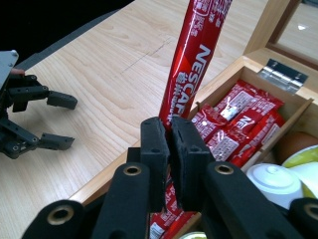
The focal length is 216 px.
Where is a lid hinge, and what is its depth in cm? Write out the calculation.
Pixel: (282, 75)
Edge pixels: (277, 85), (287, 66)
Apparent size = √((287 − 277)² + (85 − 66)²) = 21 px
Actual size ≈ 2.0 cm
Depth = focal length × actual size / apparent size = 216 × 2.0 / 21 = 20.6 cm
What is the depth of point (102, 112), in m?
0.32
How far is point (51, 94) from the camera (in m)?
0.30
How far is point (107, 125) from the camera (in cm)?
30.3
